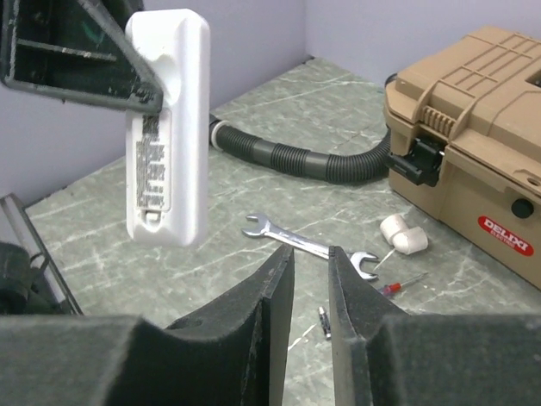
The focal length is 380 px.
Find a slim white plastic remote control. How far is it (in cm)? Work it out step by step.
Location: (168, 34)
Edge pixels: (127, 128), (208, 128)
Size in the image = 208 - 127 = 81 px
Actual size ≈ 4.4 cm
Distance from the camera = focal length × actual size / size in the image = 380 × 4.4 / 81 = 20.6 cm
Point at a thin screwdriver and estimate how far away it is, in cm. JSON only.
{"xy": [399, 286], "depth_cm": 50.9}
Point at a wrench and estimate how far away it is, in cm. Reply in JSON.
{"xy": [267, 230], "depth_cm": 58.2}
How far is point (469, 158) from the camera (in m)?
0.432
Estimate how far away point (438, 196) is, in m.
0.541
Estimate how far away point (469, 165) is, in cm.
43.5
